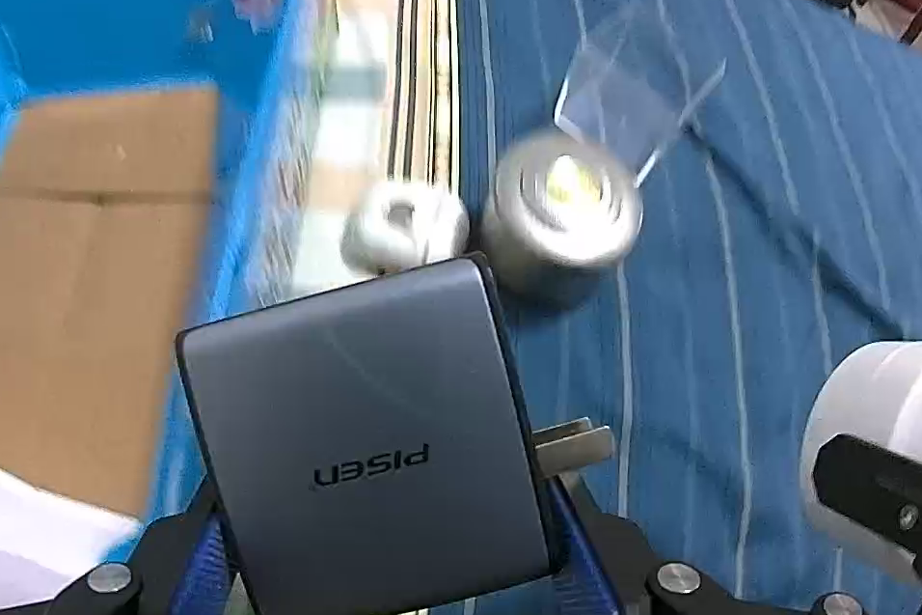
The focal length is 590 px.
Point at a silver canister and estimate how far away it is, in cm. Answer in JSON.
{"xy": [565, 208], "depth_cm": 27.3}
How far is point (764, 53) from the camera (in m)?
0.369
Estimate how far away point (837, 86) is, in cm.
36.1
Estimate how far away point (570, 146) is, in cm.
28.3
